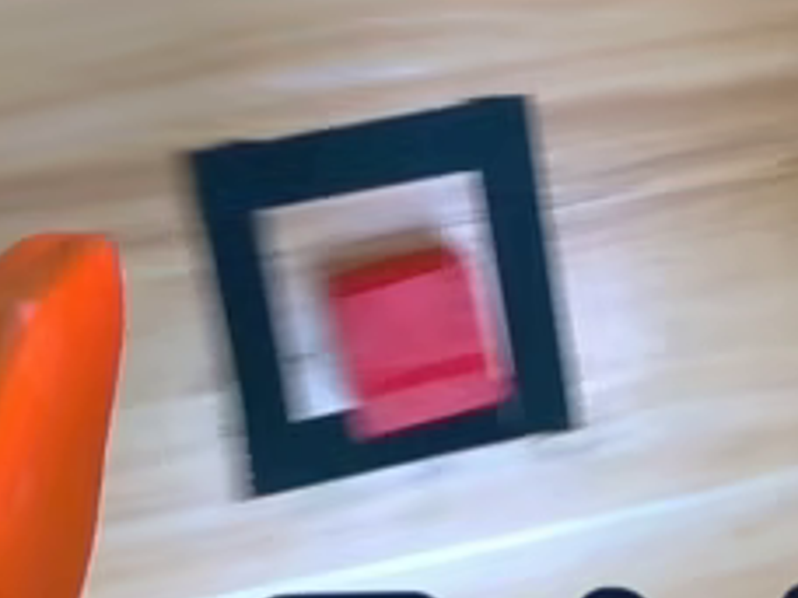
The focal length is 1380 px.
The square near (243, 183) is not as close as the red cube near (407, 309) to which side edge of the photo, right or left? Right
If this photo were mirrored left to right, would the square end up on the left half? No
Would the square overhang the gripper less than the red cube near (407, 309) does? No
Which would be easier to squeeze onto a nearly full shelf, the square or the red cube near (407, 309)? The red cube
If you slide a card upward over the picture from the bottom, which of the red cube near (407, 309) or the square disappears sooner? The red cube
